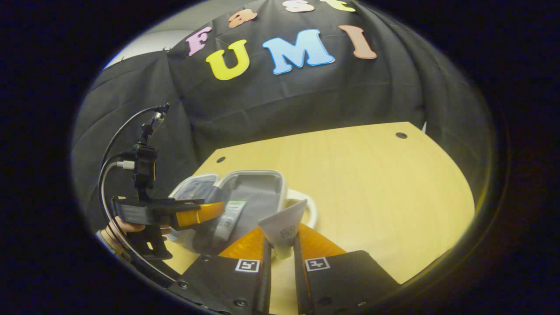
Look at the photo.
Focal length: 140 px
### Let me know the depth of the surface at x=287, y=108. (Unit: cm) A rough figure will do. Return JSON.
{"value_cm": 73}

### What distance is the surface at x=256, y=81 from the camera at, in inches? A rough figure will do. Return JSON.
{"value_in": 27}

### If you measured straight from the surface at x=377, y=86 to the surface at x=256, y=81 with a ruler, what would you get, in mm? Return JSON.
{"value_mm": 682}

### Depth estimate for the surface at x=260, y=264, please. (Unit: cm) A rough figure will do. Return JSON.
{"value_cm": 6}

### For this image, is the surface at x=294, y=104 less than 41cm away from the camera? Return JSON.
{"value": false}

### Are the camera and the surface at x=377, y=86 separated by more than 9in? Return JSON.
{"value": true}

